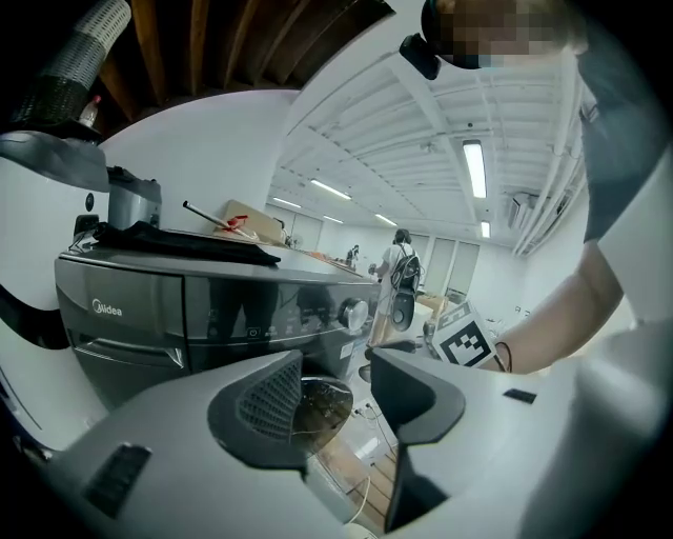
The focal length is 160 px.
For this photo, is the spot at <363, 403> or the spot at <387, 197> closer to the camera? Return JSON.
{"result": "spot at <363, 403>"}

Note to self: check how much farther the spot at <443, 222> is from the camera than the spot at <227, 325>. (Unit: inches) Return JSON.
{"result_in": 152.1}

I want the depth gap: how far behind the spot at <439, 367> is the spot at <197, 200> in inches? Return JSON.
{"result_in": 37.8}

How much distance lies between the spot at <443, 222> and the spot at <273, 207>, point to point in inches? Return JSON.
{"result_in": 240.0}

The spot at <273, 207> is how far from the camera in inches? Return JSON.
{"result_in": 235.5}

